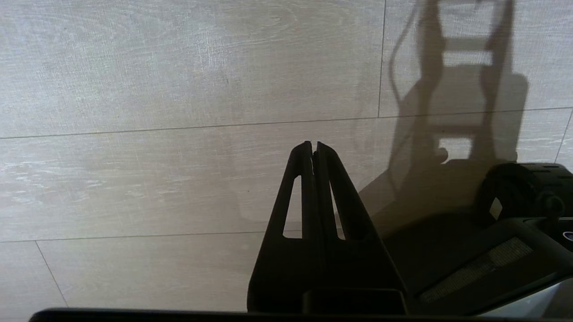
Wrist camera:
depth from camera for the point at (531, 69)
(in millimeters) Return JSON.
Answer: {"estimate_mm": 397}
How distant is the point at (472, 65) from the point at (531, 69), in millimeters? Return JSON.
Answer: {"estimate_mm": 81}
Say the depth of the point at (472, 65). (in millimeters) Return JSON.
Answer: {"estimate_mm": 397}
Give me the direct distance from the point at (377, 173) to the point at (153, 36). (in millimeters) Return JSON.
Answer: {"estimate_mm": 381}
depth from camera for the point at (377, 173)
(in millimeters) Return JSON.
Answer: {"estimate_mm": 465}
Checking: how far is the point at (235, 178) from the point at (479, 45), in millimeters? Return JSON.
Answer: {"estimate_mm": 396}
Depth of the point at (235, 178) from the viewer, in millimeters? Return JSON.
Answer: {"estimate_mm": 474}
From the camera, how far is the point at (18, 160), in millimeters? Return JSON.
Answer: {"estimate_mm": 470}
